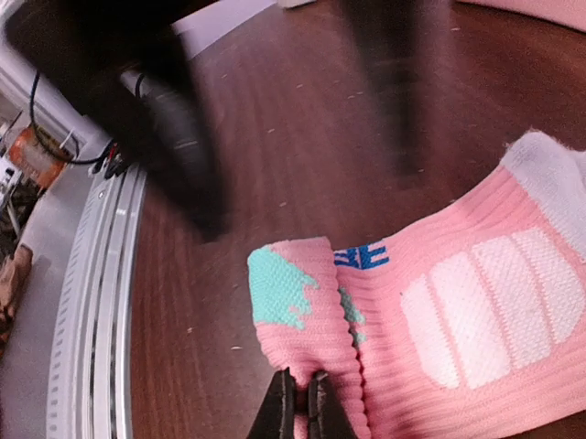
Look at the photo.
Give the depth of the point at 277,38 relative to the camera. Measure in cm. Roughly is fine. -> Looks like 31 cm.
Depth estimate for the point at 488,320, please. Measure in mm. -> 76 mm or so.
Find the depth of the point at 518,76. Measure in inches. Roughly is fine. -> Roughly 5 in.
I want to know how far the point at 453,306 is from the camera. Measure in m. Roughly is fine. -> I'd estimate 0.09 m.
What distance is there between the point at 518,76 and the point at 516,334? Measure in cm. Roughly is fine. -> About 14 cm, straight-line.
